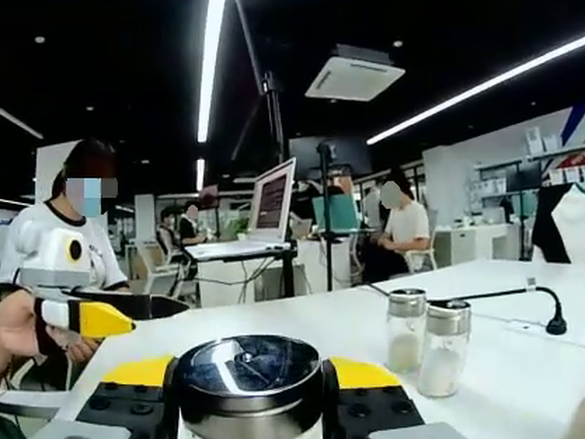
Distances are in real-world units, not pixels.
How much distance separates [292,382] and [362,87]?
3.612 m

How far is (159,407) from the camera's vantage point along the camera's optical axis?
6.3 centimetres

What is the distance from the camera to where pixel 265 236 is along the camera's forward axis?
3.023ft

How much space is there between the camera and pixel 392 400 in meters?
0.070

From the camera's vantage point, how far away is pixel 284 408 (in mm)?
75

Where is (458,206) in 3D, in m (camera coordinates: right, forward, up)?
(3.247, 5.148, 0.259)

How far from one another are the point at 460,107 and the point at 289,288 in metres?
4.830

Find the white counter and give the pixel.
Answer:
[507, 382]

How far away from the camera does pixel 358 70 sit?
9.211ft

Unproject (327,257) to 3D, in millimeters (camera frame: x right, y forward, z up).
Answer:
(240, 1995, -254)

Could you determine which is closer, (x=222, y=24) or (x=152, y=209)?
(x=222, y=24)

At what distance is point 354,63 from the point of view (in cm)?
265.7

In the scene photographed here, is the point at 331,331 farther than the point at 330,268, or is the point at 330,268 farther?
the point at 330,268

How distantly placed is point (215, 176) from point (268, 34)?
10.051 ft

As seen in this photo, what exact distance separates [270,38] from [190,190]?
125.77 inches

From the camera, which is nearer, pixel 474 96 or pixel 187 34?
pixel 187 34

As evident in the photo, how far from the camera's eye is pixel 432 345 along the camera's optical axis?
22.8 centimetres

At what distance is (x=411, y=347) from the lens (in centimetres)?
28.3
